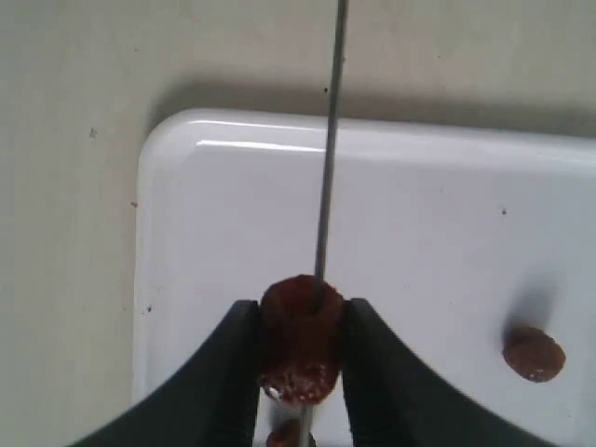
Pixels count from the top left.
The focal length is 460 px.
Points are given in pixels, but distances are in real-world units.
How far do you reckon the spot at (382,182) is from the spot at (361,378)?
14.9 centimeters
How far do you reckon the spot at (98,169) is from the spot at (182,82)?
5.8 centimeters
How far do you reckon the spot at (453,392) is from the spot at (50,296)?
21.5 centimeters
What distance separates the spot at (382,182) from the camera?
23.0 centimeters
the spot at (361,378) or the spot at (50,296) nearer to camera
The spot at (361,378)
